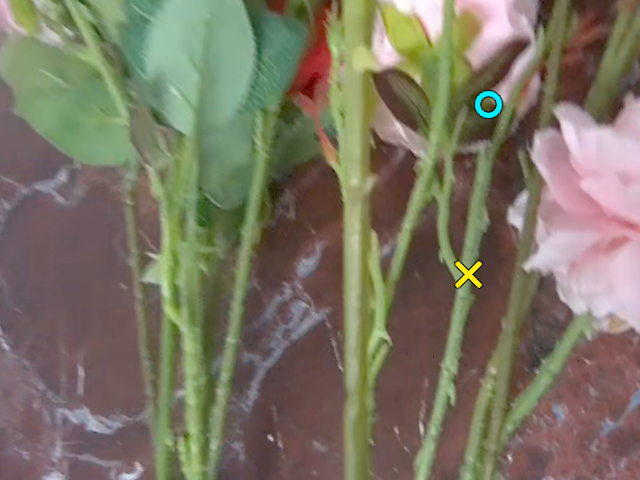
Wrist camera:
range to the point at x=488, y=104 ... 22.4 centimeters
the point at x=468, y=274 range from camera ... 20.8 centimeters
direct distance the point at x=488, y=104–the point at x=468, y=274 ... 6.2 centimeters
